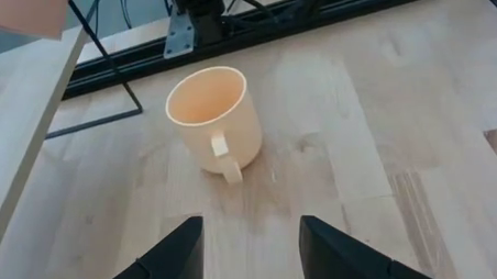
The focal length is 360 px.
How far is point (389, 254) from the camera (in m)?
0.29
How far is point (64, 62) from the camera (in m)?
0.38
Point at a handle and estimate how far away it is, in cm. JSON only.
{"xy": [231, 170], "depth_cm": 34.1}
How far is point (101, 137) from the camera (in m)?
0.53
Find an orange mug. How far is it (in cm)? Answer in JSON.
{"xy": [197, 93], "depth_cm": 39.2}
